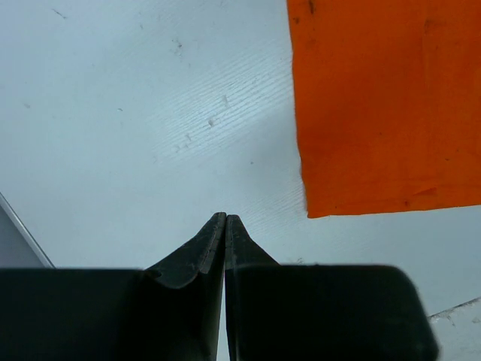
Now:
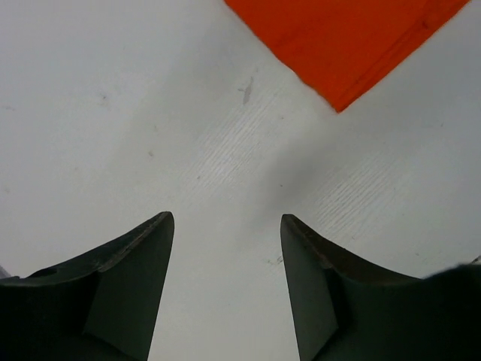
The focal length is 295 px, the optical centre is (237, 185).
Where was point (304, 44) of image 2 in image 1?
[408, 76]
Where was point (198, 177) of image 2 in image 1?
[255, 162]
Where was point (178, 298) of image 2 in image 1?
hidden
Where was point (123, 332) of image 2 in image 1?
on the gripper
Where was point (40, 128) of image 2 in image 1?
[93, 49]
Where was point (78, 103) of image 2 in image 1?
[150, 38]
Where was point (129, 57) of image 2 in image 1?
[228, 13]
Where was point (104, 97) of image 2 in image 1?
[184, 44]
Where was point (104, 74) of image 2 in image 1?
[192, 18]
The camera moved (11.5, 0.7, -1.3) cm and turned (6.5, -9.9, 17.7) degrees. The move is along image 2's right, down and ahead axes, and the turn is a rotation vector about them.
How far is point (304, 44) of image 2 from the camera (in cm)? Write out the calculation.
Match in image 1: (408, 76)
Lens distortion: small
Without the rotation = (408, 76) rotated by (-6.5, 9.9, -17.7) degrees = (432, 45)
Shift in x = 432 - 304 = 128 px
Pixels from centre = 432 - 237 = 195 px
Depth = (focal length * move right - pixels from centre * move ahead) / shift = (295 * 11.5 - 195 * (-1.3)) / 128 = (3392.5 - (-253.5)) / 128 = 3646 / 128 = 28.5 cm
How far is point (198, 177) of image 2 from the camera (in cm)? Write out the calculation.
Match in image 1: (255, 162)
Lens distortion: small
Without the rotation = (255, 162) rotated by (-6.5, 9.9, -17.7) degrees = (303, 182)
Shift in x = 303 - 198 = 105 px
Pixels from centre = 303 - 237 = 66 px
Depth = (focal length * move right - pixels from centre * move ahead) / shift = (295 * 11.5 - 66 * (-1.3)) / 105 = (3392.5 - (-85.8)) / 105 = 3478.3 / 105 = 33.1 cm
